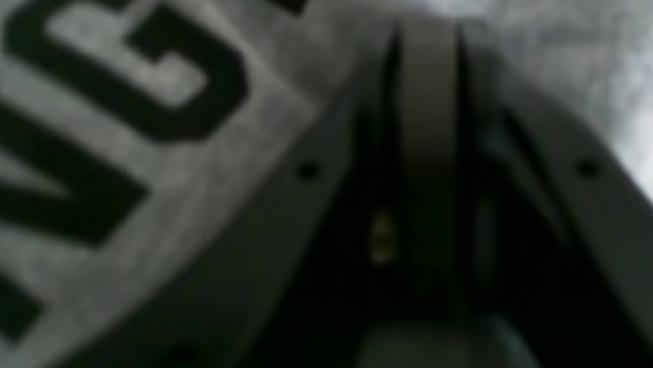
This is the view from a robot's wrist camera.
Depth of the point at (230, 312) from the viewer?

6.8 cm.

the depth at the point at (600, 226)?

7.0 cm.

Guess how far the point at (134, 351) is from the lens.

6.5 cm.

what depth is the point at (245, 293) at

6.9 cm.

